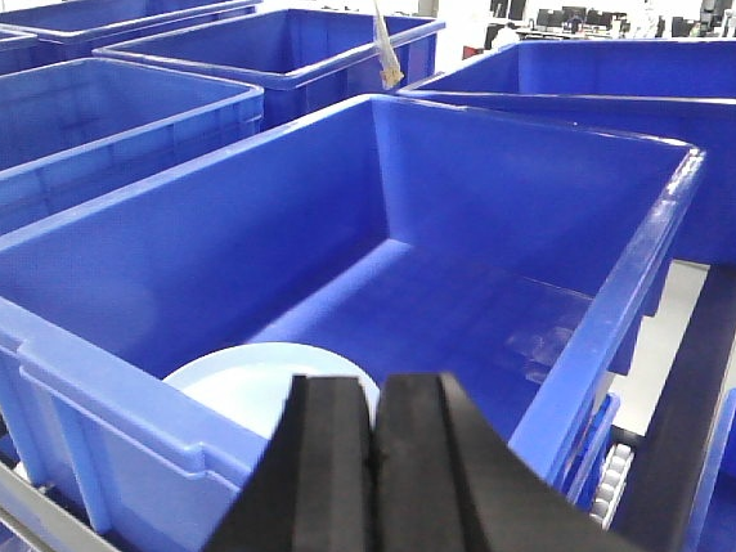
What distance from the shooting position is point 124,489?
366 millimetres

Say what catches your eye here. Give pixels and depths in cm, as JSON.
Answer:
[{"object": "pale bluish-white round plate", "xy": [260, 384], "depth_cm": 51.8}, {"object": "crate wall", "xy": [113, 422], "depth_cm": 28.4}]

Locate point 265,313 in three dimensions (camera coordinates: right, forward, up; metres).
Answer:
(-0.098, 0.614, -0.036)

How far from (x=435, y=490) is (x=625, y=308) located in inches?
11.38

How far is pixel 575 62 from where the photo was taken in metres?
0.947

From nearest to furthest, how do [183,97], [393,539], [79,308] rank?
1. [393,539]
2. [79,308]
3. [183,97]

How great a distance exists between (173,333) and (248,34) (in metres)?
0.815

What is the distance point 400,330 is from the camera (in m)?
0.601

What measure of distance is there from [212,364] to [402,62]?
0.666m

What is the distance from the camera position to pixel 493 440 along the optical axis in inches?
3.71

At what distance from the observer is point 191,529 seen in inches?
13.11

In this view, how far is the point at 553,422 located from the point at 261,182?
0.382 metres

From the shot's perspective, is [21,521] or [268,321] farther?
[268,321]

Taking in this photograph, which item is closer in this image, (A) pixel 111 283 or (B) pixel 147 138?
(A) pixel 111 283

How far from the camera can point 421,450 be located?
3.73 inches

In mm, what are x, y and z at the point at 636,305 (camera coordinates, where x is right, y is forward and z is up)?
(150, 360, -16)

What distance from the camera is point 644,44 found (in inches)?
35.38

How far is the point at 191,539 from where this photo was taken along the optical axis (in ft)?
1.114
